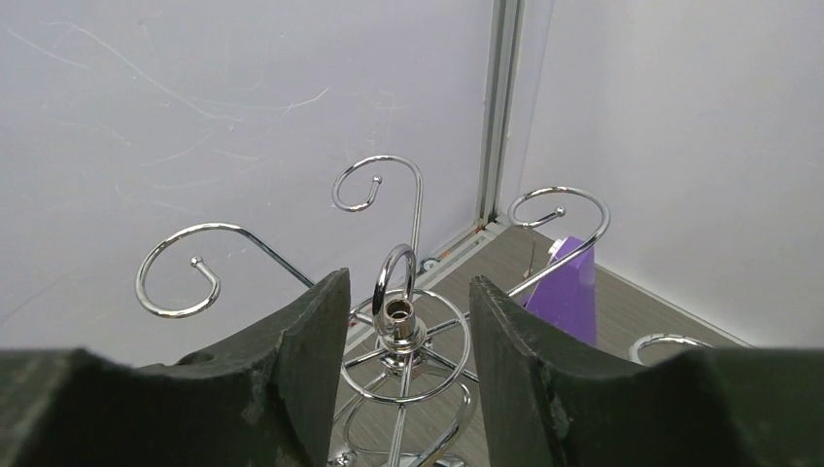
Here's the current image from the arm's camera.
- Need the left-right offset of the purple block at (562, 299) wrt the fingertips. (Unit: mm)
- Right by 143 millimetres
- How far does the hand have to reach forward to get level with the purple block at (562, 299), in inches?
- Approximately 4.9 inches
